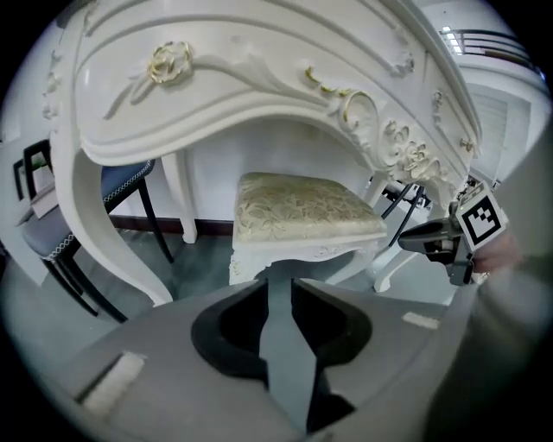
**Question:** Say the depth of pixel (219, 219). (in inches)
**Answer:** I'd estimate 24.7 inches.

**Question:** For my depth test, please say which of pixel (163, 236) and pixel (218, 324) is the farther object.
**Answer:** Pixel (163, 236).

**Question:** How far away does pixel (193, 128) sit from the point where this was shot in inches?
**Answer:** Pixel (193, 128) sits about 2.5 inches away.

**Question:** Report the depth value at pixel (350, 126). (in inches)
**Answer:** Somewhere near 3.5 inches.

**Question:** Depth reading at pixel (383, 128) in inches?
**Answer:** Approximately 3.7 inches.

**Question:** Distance of pixel (289, 142) from the lens in inches?
**Answer:** 17.8 inches, roughly.

